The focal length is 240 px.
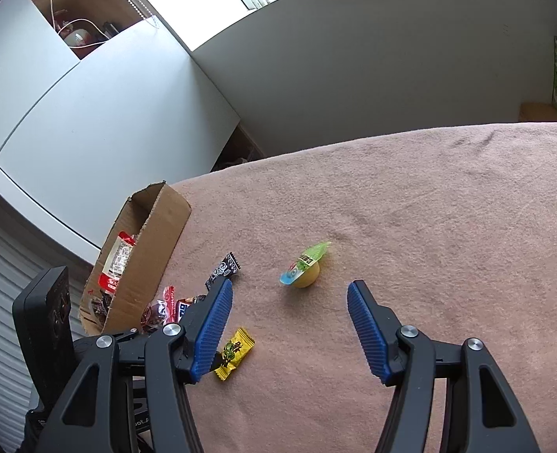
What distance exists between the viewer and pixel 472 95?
44.0 centimetres

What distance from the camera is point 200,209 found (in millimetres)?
346

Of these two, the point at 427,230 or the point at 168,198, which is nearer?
the point at 427,230

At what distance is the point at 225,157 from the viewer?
0.867 meters

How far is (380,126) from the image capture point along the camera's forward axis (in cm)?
66.9

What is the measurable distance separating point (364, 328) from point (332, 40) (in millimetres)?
662

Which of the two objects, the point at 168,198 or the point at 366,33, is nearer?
the point at 168,198

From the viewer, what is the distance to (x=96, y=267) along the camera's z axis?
0.348 m

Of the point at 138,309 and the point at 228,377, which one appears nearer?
the point at 228,377

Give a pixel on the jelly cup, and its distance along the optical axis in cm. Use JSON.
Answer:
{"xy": [304, 272], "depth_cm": 17.7}

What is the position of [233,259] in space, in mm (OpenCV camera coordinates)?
(-47, 35, 248)

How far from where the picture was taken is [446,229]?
0.508 ft

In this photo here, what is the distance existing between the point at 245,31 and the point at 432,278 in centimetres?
71.7

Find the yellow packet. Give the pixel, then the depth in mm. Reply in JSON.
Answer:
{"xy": [236, 353], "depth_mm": 184}

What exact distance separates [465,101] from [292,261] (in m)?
0.702

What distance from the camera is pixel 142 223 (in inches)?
16.89

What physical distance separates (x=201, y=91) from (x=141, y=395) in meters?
0.785

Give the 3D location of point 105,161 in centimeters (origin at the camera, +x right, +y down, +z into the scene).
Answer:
(-39.4, -14.3, 43.0)

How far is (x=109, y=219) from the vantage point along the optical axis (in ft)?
1.452
